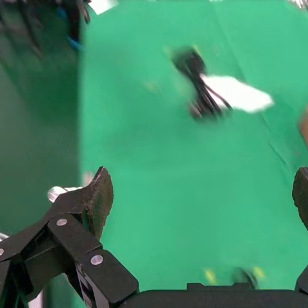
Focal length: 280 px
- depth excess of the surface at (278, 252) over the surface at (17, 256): 27.4 cm
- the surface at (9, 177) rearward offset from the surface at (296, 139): 79.0 cm
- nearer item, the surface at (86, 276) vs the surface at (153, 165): the surface at (86, 276)
